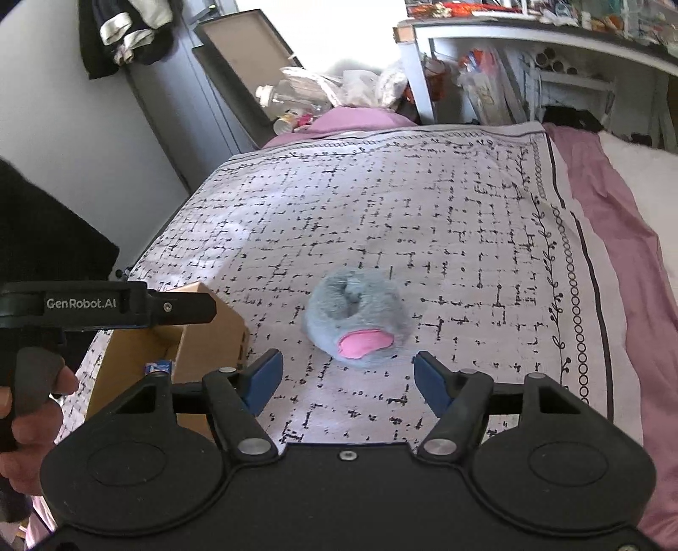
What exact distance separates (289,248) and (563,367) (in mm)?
390

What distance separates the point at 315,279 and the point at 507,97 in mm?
835

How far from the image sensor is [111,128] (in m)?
1.125

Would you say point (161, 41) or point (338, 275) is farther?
point (161, 41)

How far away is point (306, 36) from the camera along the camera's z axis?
35.57 inches

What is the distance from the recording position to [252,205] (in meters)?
0.573

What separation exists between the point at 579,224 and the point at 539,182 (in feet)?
0.382

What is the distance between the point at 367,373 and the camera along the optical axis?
0.970 ft

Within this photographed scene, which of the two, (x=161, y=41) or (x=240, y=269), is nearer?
(x=240, y=269)

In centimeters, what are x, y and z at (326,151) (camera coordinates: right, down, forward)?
(-4.6, -27.1, 63.0)

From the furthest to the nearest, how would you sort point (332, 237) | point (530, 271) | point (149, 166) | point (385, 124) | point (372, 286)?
point (149, 166) > point (385, 124) > point (332, 237) > point (530, 271) > point (372, 286)

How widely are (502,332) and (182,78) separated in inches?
62.95

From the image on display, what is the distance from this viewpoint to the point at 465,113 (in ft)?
3.141

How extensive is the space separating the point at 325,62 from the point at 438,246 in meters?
1.003

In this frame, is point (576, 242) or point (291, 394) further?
point (576, 242)

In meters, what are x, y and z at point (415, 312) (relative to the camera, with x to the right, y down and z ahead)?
(0.070, 0.034, 0.325)

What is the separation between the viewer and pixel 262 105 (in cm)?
81.3

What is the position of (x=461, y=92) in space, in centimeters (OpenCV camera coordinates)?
(38.0, -62.7, 87.6)

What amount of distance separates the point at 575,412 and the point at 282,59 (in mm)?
1273

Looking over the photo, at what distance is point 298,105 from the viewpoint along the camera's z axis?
86.9cm

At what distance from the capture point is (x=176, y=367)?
0.237 metres

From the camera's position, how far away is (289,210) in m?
0.537

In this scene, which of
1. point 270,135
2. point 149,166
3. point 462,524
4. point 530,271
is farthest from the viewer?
point 149,166
